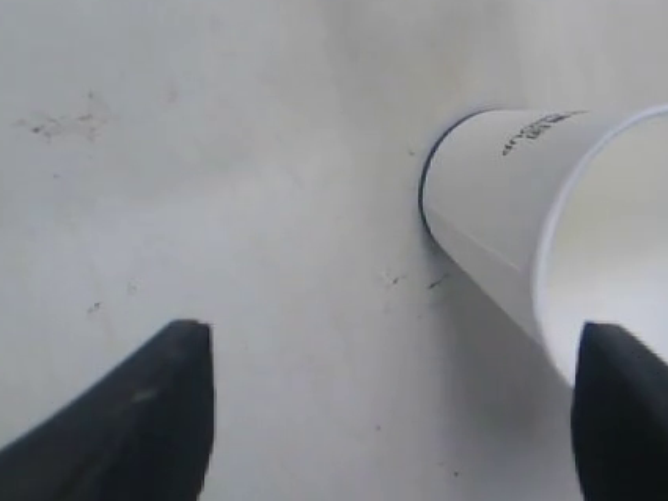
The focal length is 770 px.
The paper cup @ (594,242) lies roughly 0.149 m from the fingertips.
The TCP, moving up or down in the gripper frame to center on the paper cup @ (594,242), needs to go 0.039 m down.
